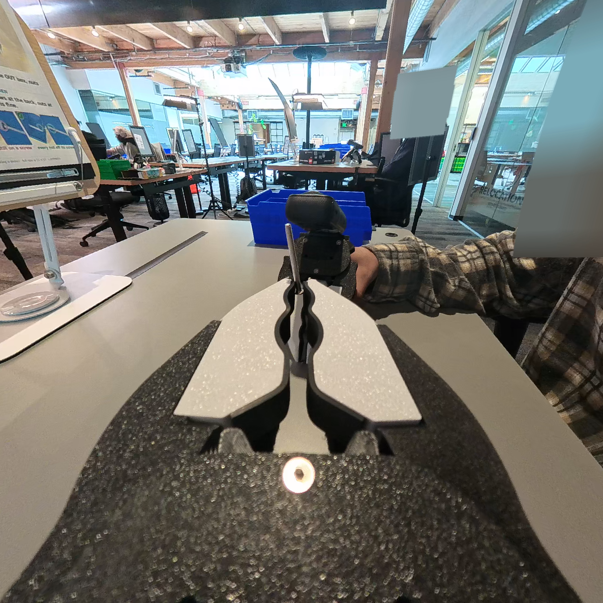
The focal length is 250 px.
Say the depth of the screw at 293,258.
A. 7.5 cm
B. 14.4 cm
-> B
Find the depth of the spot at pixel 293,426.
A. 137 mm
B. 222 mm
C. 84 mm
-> B
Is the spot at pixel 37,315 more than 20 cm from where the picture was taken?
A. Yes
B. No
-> A
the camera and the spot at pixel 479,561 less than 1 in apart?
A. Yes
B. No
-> B
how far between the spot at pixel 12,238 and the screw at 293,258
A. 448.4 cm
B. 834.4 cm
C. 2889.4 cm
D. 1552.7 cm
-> A
